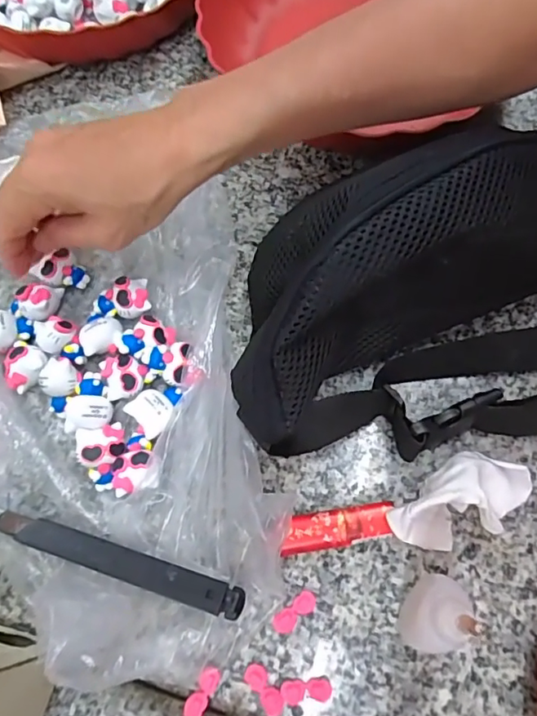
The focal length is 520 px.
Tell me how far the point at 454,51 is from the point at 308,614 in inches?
11.46

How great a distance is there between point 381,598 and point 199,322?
0.187 metres

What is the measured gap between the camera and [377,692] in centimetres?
26.5

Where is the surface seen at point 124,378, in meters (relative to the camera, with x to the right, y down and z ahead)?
(-0.084, 0.011, 0.309)

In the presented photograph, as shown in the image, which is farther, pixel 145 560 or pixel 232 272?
pixel 232 272

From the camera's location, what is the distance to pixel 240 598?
0.860 ft

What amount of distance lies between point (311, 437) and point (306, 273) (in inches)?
3.98

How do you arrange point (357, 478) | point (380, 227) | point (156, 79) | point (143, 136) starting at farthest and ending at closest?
point (156, 79)
point (357, 478)
point (143, 136)
point (380, 227)

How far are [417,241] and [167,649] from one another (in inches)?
9.27

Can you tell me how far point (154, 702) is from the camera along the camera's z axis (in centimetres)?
26.7

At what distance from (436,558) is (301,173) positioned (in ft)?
0.887

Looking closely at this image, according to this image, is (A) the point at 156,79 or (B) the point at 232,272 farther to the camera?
(A) the point at 156,79

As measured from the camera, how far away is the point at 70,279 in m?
0.345

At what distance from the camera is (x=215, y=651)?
0.274 meters

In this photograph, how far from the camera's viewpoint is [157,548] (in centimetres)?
28.8

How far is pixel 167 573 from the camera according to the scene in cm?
27.2

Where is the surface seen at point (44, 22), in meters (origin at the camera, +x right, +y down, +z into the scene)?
(-0.173, -0.261, 0.397)

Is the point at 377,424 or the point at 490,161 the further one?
the point at 377,424

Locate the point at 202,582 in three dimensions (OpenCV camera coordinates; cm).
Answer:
(-3.3, 11.2, 27.0)

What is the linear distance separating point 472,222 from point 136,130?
169 mm

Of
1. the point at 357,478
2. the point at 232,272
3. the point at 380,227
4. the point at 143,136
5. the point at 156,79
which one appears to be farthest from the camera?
the point at 156,79

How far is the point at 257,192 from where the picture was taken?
37.6cm

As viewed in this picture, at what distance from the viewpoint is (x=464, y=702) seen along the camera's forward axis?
0.262 meters
